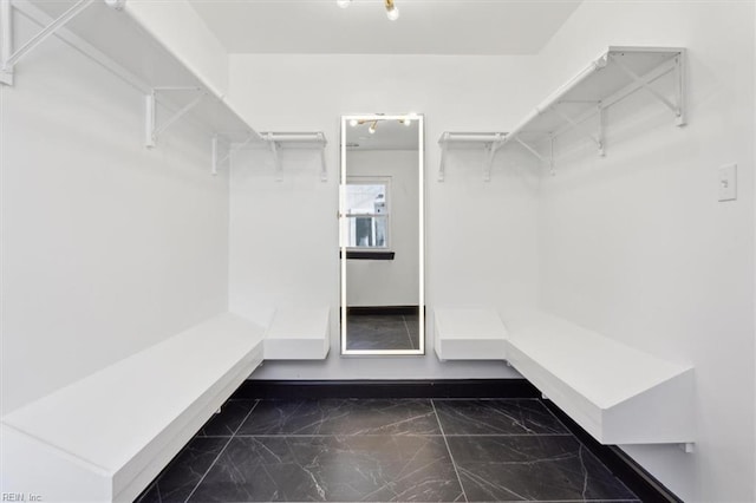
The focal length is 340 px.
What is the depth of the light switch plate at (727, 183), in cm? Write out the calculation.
Opposite edges: (727, 164), (727, 201)
True size ≈ 11.7 cm
Apparent size = 201 - 164 = 37 px
Distance = focal length * true size / apparent size = 340 * 11.7 / 37 = 107.5 cm
